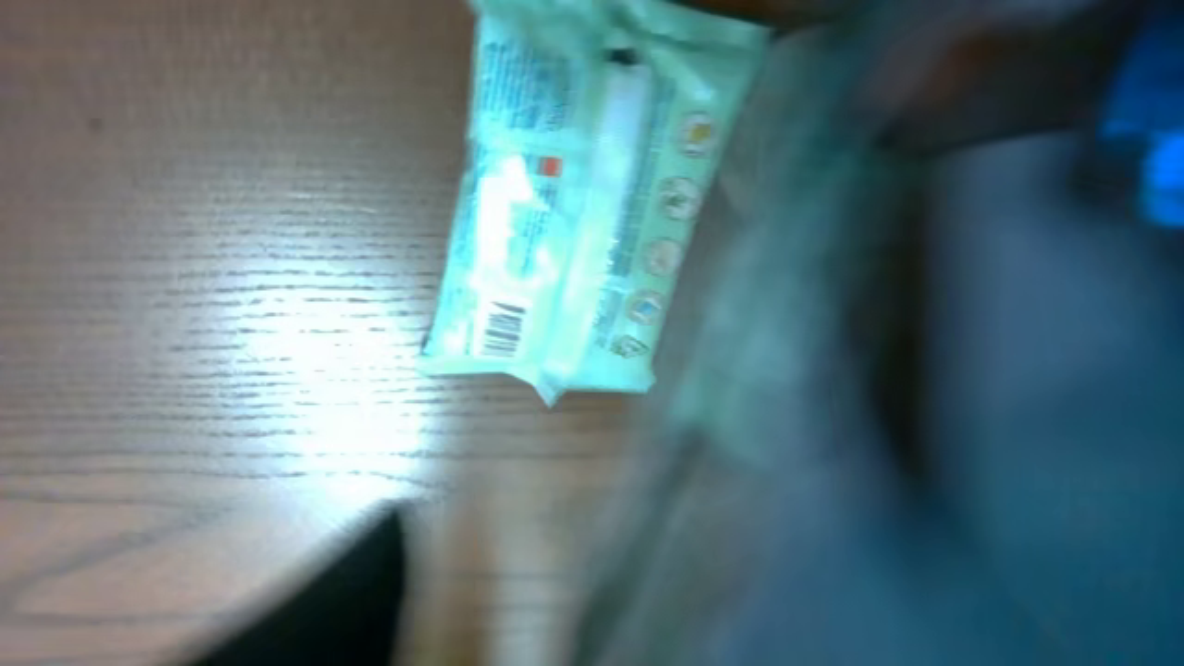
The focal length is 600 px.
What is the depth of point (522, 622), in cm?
28.9
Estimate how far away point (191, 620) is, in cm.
25.5
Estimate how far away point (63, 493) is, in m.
0.219
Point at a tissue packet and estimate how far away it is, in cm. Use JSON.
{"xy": [611, 80], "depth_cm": 15.8}
